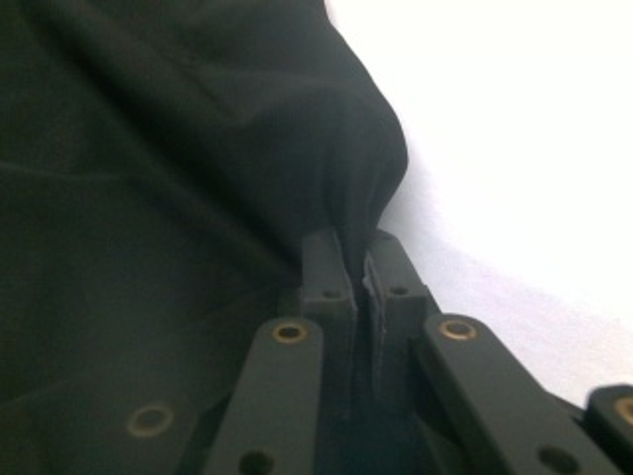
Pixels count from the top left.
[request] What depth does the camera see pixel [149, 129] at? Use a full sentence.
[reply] Pixel [149, 129] is at a depth of 16.3 cm.
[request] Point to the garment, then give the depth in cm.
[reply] [90, 198], 16.1 cm
